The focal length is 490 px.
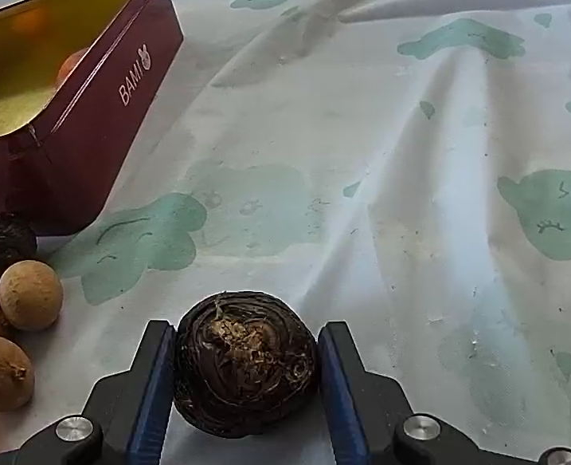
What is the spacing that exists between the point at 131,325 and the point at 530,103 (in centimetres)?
18.3

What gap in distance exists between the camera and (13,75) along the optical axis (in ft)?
1.020

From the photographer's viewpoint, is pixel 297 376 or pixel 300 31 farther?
pixel 300 31

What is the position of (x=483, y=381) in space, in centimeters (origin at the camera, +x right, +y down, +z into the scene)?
(5.2, 3.9, 11.6)

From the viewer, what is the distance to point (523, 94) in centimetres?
19.5

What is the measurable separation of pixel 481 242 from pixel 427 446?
0.081m

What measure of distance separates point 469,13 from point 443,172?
144 mm

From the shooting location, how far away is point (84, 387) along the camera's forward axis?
5.39 inches

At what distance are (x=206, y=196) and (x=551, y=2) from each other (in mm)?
241

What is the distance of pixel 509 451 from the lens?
103mm

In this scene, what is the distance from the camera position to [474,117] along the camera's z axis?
178mm

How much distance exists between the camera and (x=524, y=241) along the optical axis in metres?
0.143

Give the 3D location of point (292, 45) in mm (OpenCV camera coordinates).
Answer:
(5, -98, 245)

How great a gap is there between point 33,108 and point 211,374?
9.38 inches

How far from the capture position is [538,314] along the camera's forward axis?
0.126m

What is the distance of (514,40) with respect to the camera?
22.5 centimetres

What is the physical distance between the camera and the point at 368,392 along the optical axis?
93 millimetres

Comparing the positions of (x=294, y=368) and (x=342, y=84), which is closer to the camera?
(x=294, y=368)

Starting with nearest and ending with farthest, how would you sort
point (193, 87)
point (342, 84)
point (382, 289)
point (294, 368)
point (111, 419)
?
point (111, 419) → point (294, 368) → point (382, 289) → point (342, 84) → point (193, 87)

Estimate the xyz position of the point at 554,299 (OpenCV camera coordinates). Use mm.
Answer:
(81, 21, 130)

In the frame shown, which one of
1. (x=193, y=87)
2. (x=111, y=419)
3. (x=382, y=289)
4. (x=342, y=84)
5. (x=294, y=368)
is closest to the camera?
(x=111, y=419)

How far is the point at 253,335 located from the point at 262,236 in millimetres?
60

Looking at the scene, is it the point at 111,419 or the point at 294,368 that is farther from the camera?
the point at 294,368
